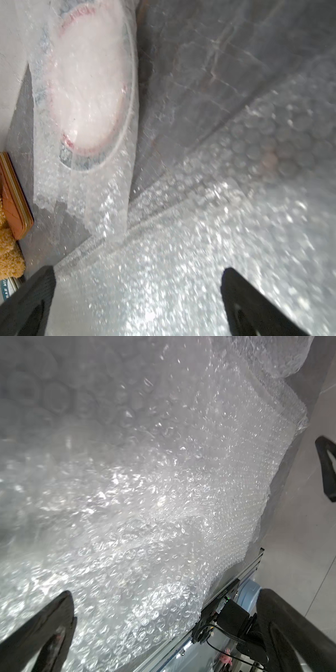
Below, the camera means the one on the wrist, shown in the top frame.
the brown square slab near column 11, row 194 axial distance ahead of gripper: 29.0 centimetres
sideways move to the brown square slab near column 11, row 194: left by 29.7 centimetres
